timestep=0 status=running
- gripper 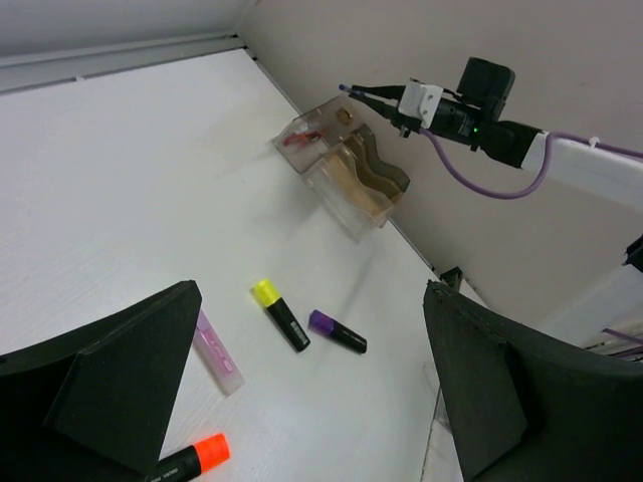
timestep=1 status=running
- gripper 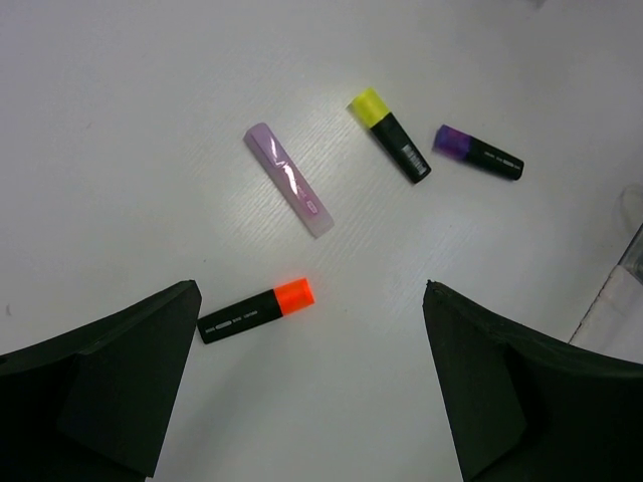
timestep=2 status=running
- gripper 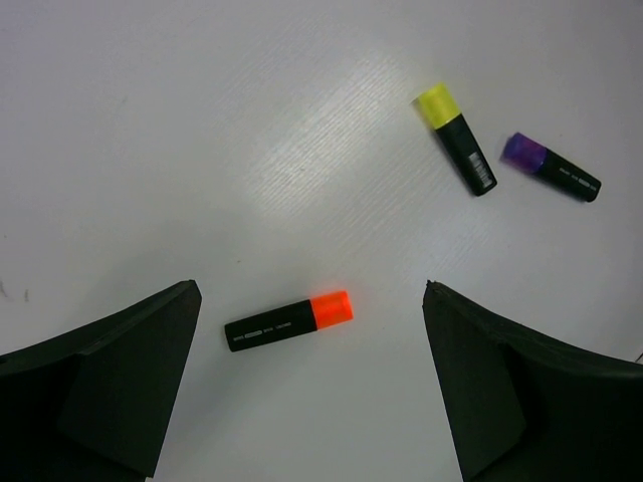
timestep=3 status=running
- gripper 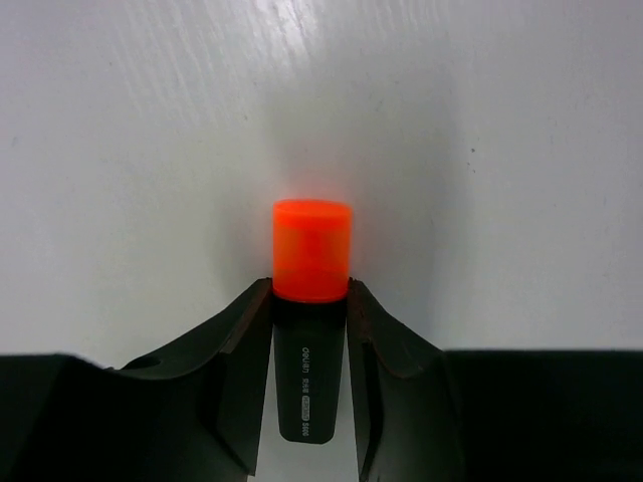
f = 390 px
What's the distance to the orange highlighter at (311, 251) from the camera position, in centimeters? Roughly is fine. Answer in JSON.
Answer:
{"estimate_cm": 13}
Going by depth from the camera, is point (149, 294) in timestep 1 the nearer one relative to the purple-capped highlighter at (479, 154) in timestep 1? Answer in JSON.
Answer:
{"estimate": true}
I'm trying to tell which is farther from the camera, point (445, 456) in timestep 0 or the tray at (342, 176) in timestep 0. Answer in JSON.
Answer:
{"estimate": "tray at (342, 176) in timestep 0"}
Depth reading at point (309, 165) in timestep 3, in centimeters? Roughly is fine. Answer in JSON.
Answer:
{"estimate_cm": 14}
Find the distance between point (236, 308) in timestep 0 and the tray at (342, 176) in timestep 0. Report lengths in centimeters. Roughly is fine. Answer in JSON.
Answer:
{"estimate_cm": 35}
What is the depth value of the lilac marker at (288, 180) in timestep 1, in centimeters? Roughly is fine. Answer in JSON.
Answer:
{"estimate_cm": 37}
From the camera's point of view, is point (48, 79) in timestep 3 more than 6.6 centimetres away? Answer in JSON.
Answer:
{"estimate": true}
